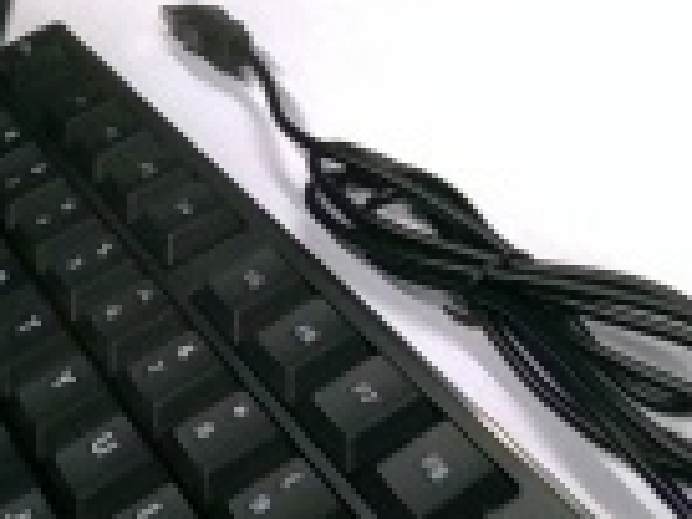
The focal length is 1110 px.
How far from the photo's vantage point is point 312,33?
1.033ft

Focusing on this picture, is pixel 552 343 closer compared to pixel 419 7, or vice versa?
pixel 552 343

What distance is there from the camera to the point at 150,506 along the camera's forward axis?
17.1cm

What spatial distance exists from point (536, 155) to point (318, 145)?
0.049 metres

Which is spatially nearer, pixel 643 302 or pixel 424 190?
pixel 643 302

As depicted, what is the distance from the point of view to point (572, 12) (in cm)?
30.0

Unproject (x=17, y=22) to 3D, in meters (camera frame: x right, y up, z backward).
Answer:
(-0.104, 0.074, -0.351)

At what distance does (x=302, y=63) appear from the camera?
0.304m

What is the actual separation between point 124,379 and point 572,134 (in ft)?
0.401

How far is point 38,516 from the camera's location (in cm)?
17.4

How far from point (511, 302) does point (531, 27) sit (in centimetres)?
11.2

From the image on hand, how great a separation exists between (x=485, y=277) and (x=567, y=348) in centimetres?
2.1

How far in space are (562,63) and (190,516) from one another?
16.4cm

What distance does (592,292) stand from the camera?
205mm

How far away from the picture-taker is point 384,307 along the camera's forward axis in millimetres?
228

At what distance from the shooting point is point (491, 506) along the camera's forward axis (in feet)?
0.541

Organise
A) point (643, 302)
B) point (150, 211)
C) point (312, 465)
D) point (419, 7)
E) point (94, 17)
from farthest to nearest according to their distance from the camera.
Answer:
point (94, 17) → point (419, 7) → point (150, 211) → point (643, 302) → point (312, 465)

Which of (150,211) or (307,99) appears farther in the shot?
(307,99)

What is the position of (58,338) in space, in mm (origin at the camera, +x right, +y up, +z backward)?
(-55, -15, -205)

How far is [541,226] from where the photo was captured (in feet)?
0.785

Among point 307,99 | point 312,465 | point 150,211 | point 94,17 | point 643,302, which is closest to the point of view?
point 312,465

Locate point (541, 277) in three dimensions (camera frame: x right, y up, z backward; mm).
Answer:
(36, -4, -210)
